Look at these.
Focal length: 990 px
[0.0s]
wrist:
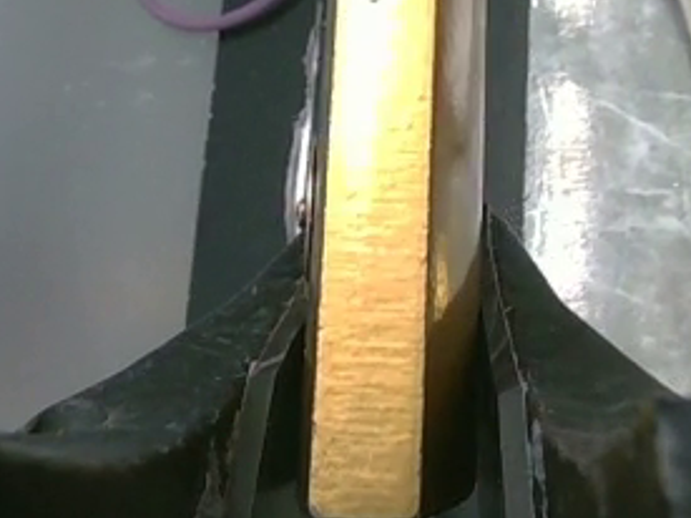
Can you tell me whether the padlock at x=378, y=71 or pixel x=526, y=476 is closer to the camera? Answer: Pixel x=526, y=476 is in front.
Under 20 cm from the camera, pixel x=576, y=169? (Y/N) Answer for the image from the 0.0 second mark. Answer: N
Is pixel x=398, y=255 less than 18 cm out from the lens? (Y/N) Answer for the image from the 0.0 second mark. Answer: Y
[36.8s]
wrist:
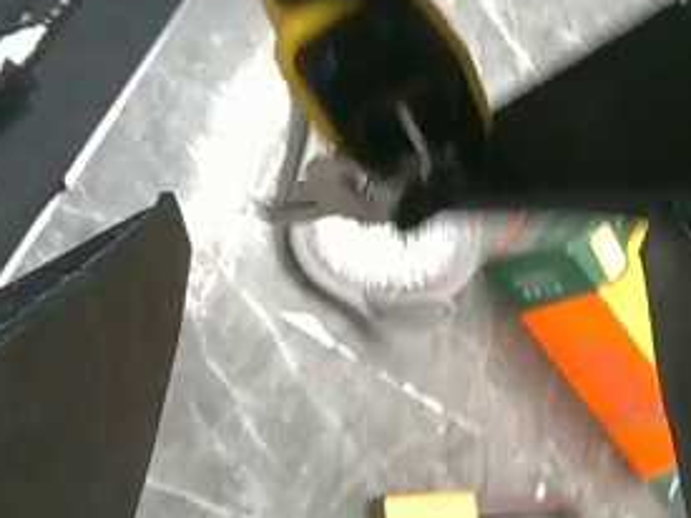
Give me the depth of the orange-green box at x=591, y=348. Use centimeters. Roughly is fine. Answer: The depth is 45 cm.
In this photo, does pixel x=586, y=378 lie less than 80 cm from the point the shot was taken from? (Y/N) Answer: Y
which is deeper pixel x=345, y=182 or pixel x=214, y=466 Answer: pixel x=214, y=466
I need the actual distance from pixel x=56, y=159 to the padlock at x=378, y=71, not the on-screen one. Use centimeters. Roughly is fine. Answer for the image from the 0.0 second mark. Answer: Roughly 46 cm.
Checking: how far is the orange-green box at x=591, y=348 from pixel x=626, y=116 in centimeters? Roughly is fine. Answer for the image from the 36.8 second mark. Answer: Somewhere around 29 cm.
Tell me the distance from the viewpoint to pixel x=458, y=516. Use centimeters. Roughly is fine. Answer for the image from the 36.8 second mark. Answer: About 44 cm.
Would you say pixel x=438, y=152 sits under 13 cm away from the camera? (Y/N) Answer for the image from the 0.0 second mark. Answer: Y
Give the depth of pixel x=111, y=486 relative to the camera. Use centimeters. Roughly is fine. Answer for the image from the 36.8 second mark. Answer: 13 cm from the camera.
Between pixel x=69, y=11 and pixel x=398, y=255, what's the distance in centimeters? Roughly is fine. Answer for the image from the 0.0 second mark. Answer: Roughly 50 cm.
